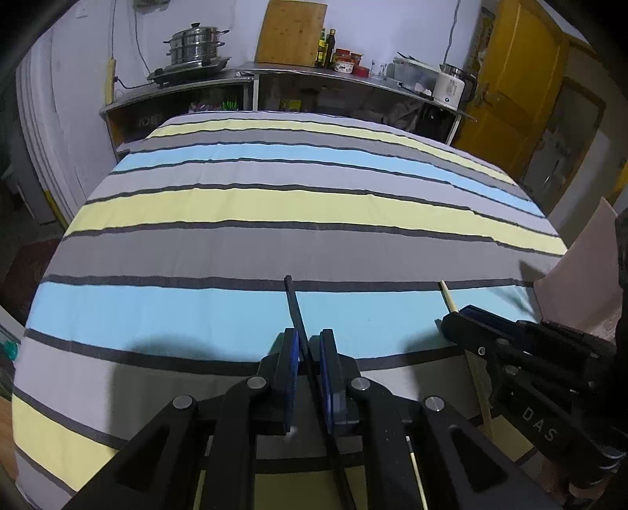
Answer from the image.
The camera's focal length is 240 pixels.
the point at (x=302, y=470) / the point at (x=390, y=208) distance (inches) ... 8.3
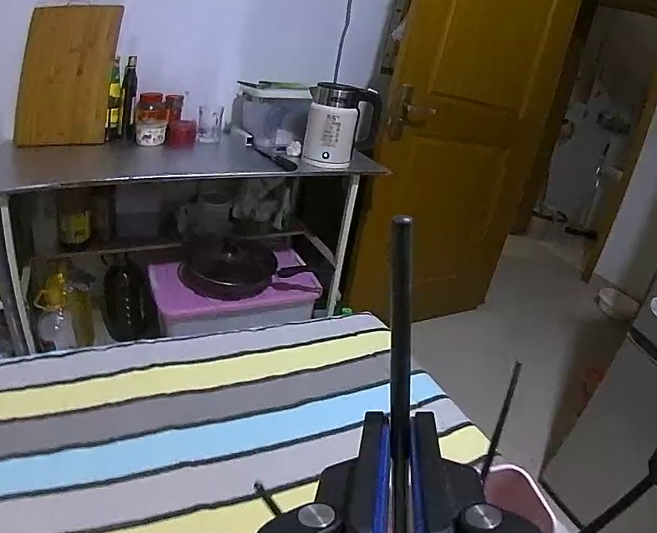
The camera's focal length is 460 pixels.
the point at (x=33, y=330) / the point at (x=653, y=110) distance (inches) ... 128.4
